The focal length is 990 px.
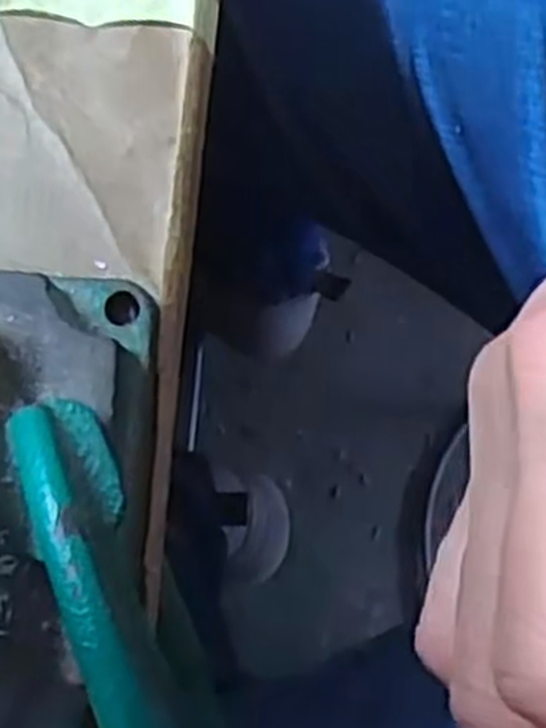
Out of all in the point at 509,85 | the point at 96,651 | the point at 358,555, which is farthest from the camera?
the point at 358,555

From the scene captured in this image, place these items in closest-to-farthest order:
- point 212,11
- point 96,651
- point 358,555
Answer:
1. point 96,651
2. point 212,11
3. point 358,555

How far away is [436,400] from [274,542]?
12.22 inches

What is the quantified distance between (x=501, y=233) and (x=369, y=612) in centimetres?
60.5

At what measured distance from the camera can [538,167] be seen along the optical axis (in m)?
0.374

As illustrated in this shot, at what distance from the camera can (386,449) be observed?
0.948 meters

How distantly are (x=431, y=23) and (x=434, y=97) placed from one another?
0.027 m

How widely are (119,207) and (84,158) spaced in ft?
0.056

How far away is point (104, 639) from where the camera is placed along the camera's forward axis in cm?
18.3

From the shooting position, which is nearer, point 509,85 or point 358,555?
point 509,85

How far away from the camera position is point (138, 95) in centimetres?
26.6

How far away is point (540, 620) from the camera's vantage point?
137mm

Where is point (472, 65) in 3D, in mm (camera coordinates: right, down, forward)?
(73, -108, 357)

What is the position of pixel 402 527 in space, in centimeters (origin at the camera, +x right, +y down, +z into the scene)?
(11.5, 14.5, 94.1)

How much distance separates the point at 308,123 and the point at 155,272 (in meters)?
0.154

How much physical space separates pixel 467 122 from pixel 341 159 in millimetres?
54

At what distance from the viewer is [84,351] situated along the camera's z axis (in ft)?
0.730

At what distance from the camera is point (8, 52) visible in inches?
10.45

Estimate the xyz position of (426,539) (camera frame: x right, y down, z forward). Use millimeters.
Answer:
(136, 154, 936)

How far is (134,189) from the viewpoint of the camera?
26.2 centimetres

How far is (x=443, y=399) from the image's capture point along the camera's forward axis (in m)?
0.943
